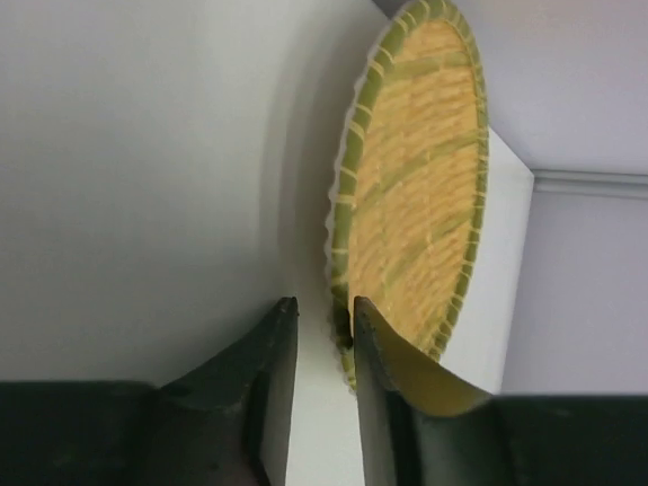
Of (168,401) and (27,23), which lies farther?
(27,23)

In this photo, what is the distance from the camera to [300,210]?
0.14m

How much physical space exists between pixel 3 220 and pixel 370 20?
0.14 meters

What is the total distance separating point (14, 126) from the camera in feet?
0.23

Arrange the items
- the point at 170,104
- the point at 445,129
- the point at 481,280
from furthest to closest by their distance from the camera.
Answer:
1. the point at 481,280
2. the point at 445,129
3. the point at 170,104

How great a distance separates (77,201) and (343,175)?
76 millimetres

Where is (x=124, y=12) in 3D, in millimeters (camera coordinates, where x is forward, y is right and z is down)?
(84, -39, -44)

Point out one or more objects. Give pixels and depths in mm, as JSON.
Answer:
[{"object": "round woven plate", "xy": [420, 167], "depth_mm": 203}]

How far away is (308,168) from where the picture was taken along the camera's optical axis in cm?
14.3

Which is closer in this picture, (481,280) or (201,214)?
(201,214)

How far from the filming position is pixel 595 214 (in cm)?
61.9

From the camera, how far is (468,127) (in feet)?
0.77

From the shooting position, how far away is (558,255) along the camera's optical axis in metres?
0.64

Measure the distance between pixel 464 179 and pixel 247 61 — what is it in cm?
16.5

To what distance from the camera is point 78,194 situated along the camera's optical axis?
82 mm

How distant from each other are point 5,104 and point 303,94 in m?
0.08

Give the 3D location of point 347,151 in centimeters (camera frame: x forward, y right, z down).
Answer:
(13.4, 0.7, -2.8)

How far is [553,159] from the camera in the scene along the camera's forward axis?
0.53 meters
